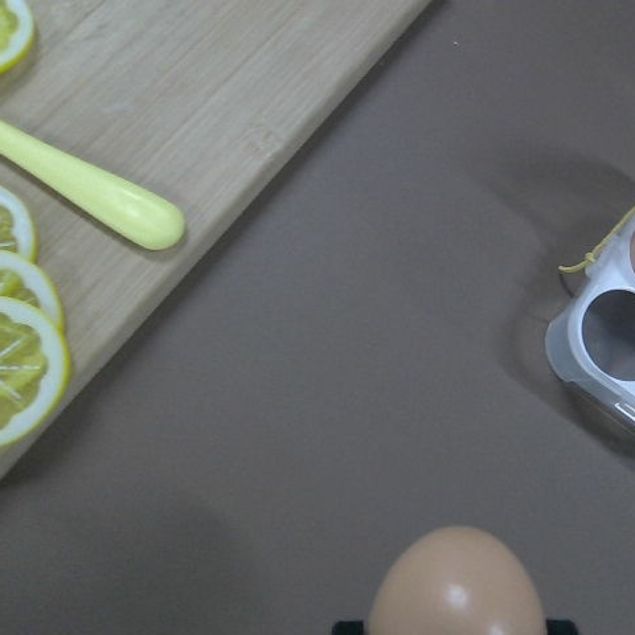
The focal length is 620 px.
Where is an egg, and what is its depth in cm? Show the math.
Location: (458, 582)
Edge pixels: (384, 580), (531, 580)
Apparent size = 531 - 384 = 147 px
Real size ≈ 3.4 cm
Depth = focal length × real size / apparent size = 620 × 3.4 / 147 = 14.3 cm
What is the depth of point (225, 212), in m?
0.274
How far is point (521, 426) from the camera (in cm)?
29.1
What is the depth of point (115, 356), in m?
0.267
